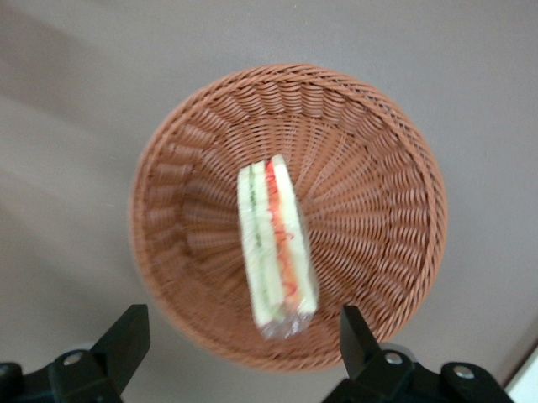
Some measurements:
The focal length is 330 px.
Sideways adjustment for the basket located at 378,169 (centimeters)?
Answer:
right by 12.0 centimetres
Can you tell me the distance from the gripper's fingers to the sandwich located at 274,243 (centimeters)?
Answer:
9.9 centimetres
How far must the jaws travel forward to reach the level of the basket located at 378,169 (centimeters)?
Answer:
17.4 centimetres
In the eye-in-hand camera, how far vertically is the basket located at 378,169 from the gripper's approach line (centimeters)?
Answer:
up by 6.1 centimetres
